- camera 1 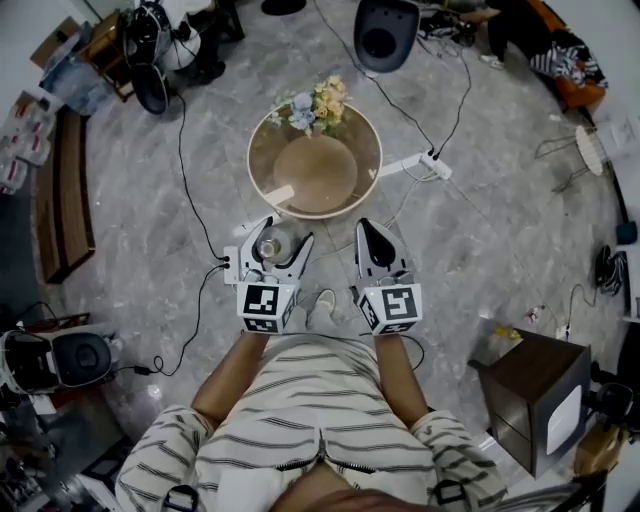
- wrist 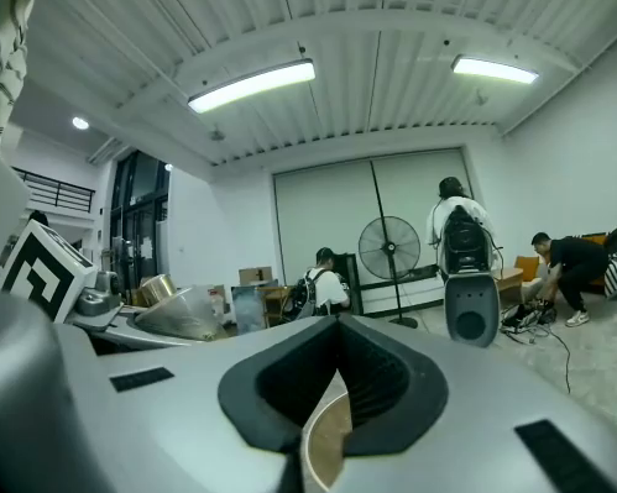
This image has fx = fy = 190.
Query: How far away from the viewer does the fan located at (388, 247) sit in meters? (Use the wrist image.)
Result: 2.06 m
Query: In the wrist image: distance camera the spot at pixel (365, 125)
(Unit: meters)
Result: 2.27 m
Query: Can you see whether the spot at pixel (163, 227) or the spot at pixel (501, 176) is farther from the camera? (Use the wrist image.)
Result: The spot at pixel (163, 227)
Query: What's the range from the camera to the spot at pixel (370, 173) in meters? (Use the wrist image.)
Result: 2.71 m
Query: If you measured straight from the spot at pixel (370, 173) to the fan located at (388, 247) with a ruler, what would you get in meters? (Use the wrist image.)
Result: 1.35 m
